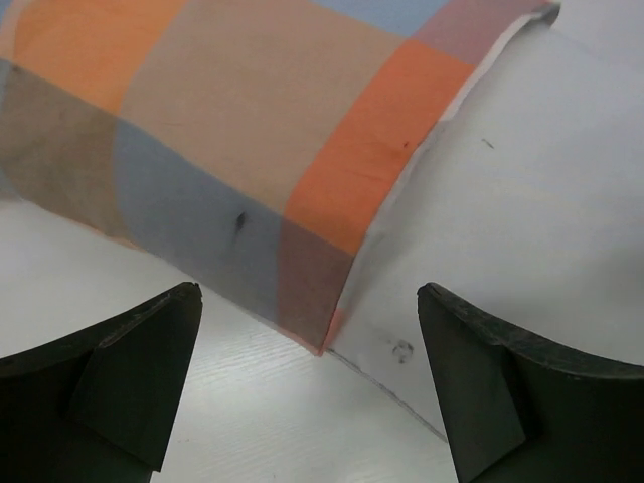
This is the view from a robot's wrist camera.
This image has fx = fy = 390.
Could you figure out which of the spot at pixel column 433, row 460 and the spot at pixel column 34, row 253 is farther away?
the spot at pixel column 34, row 253
Which is at a greater distance from the camera, the spot at pixel column 129, row 406 or the spot at pixel column 334, row 408?
the spot at pixel column 334, row 408
Find out if the spot at pixel column 420, row 461 is farther than 200 millimetres from the camera
yes
does the spot at pixel column 374, row 428 sit further than 180 millimetres away from the lens
yes
